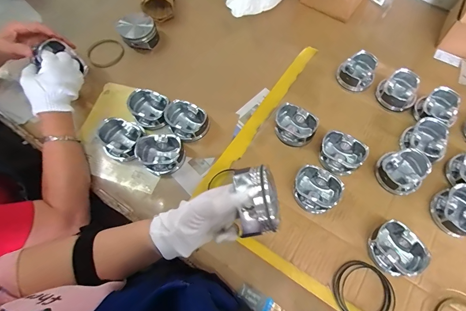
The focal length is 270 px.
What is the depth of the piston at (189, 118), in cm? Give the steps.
Endpoints: (164, 119), (208, 119)
Physical size: about 9.6 cm
Size in pixels = 208 - 164 = 44 px
Depth = focal length * physical size / size in pixels = 270 * 9.6 / 44 = 58.9 cm
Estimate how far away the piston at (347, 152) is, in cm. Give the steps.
Endpoints: (322, 138), (365, 160)
Physical size: about 9.5 cm
Size in pixels = sqrt((365 - 322)^2 + (160 - 138)^2) = 48 px
Depth = focal length * physical size / size in pixels = 270 * 9.5 / 48 = 53.4 cm
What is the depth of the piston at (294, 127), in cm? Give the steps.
Endpoints: (292, 103), (292, 146)
Physical size: about 9.1 cm
Size in pixels = 146 - 103 = 43 px
Depth = focal length * physical size / size in pixels = 270 * 9.1 / 43 = 57.1 cm
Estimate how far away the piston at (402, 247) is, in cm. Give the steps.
Endpoints: (375, 229), (422, 272)
Physical size: about 10.9 cm
Size in pixels = sqrt((422 - 375)^2 + (272 - 229)^2) = 64 px
Depth = focal length * physical size / size in pixels = 270 * 10.9 / 64 = 46.0 cm
